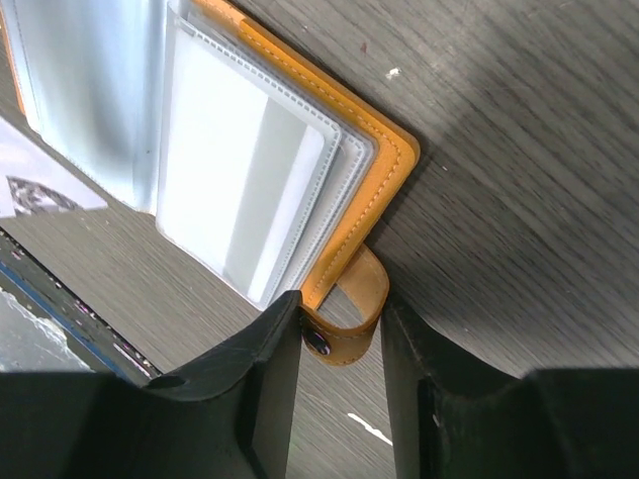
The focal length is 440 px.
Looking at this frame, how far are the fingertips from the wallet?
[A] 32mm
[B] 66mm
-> B
